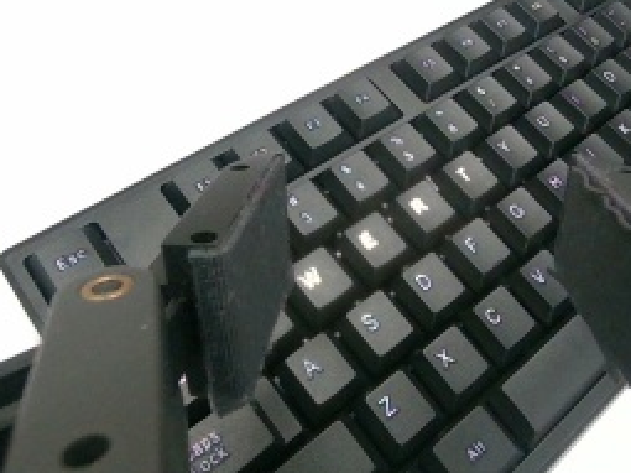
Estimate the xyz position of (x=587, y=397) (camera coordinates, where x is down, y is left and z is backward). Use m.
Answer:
(0.043, -0.072, -0.133)

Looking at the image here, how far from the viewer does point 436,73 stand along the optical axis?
17.6cm

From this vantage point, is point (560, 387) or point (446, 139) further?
point (446, 139)

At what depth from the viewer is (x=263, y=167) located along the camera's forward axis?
0.103m

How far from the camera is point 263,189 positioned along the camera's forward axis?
9.7 cm

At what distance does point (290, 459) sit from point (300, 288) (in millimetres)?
41

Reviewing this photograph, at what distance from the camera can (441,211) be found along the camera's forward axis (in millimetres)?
152

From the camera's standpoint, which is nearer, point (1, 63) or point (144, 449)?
point (144, 449)

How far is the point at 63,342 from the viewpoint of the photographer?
6.9 centimetres

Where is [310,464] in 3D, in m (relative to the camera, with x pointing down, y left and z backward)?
(0.052, 0.001, -0.122)

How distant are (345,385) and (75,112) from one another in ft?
0.424

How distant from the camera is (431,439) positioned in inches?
5.02

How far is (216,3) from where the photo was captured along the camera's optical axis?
0.716 feet

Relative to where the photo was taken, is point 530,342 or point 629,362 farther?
point 530,342

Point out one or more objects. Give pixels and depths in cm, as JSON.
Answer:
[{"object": "letter keys", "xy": [421, 283], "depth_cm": 14.1}]

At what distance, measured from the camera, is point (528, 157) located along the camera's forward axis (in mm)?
162

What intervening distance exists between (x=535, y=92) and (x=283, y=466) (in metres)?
0.141

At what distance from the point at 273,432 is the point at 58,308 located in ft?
0.216
